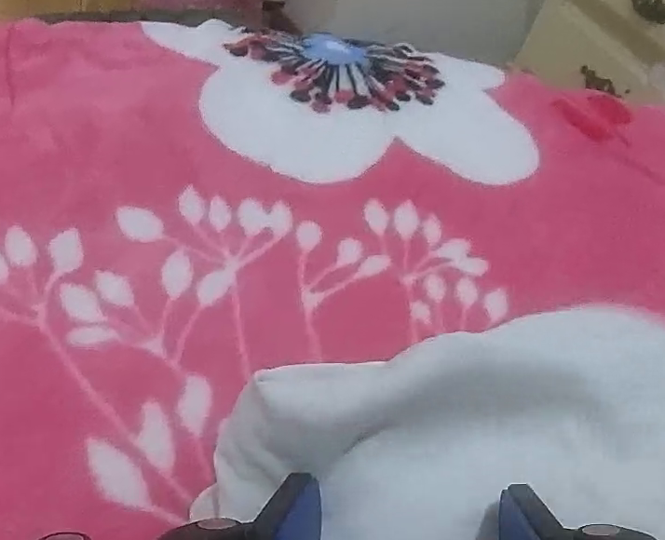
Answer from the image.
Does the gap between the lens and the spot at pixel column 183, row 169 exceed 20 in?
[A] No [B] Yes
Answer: A
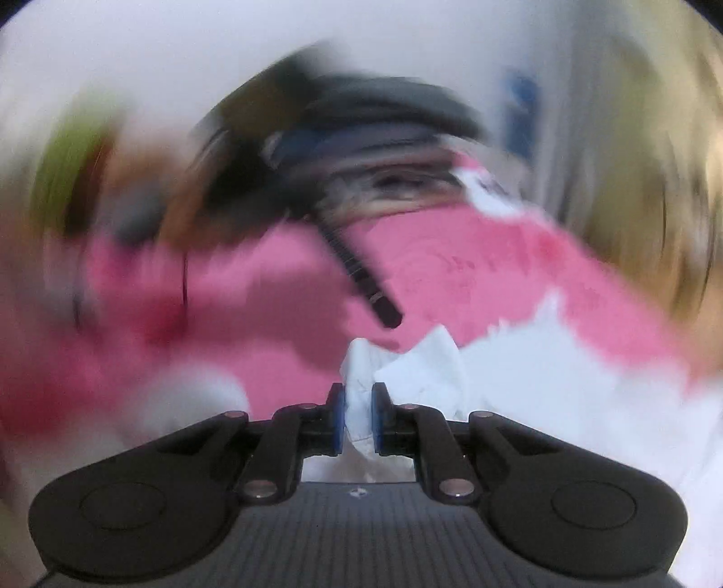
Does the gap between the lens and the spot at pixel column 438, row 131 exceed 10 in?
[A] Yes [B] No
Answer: A
